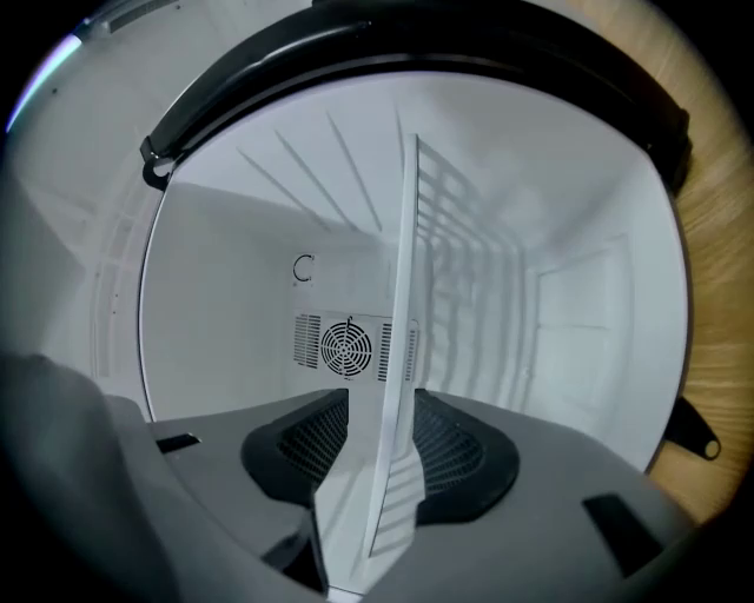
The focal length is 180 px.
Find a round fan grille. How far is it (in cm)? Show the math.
Position in the image: (346, 346)
Edge pixels: (328, 330), (365, 368)
Size in the image = √((365 - 328)² + (368 - 330)²) = 53 px
Actual size ≈ 7.8 cm
Distance = focal length · actual size / size in the image = 180 · 7.8 / 53 = 26.5 cm
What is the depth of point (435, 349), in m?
0.232
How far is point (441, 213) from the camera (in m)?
0.170
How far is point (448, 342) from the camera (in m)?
0.230
